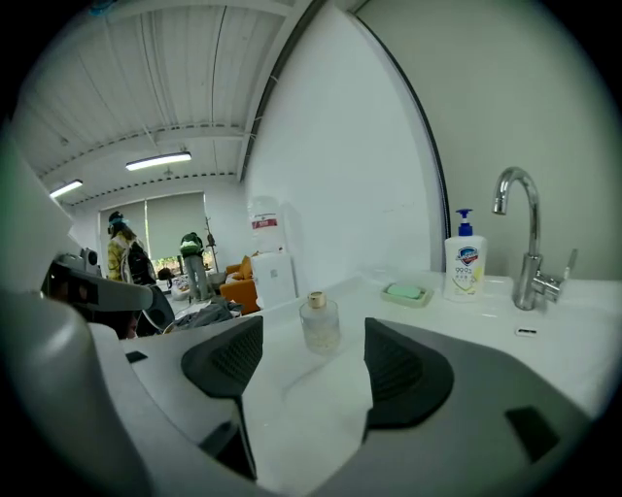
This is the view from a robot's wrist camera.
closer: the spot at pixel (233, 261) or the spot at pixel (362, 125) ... The spot at pixel (362, 125).
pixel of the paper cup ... Paper cup not found.
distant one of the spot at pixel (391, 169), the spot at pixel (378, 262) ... The spot at pixel (378, 262).
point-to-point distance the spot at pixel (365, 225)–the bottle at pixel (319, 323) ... 43.2 cm.
